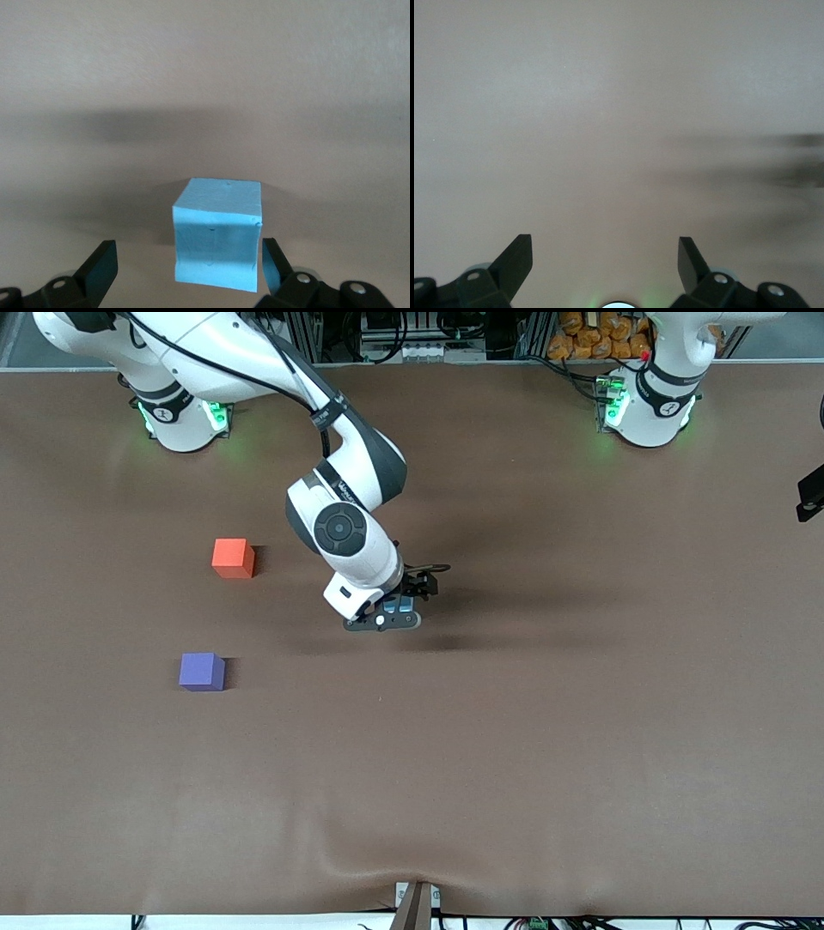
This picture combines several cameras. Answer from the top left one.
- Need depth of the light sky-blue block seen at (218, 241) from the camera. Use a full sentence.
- In camera coordinates, the light sky-blue block seen at (218, 241) has a depth of 6.3 inches.
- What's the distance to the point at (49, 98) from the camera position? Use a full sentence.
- Along the camera's viewing axis, the point at (49, 98) is 8.8 inches out.
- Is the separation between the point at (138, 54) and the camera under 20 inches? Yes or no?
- Yes.
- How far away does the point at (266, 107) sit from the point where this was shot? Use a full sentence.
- The point at (266, 107) has a depth from the camera of 7.5 inches.
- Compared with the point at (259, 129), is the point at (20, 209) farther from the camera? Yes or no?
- Yes.
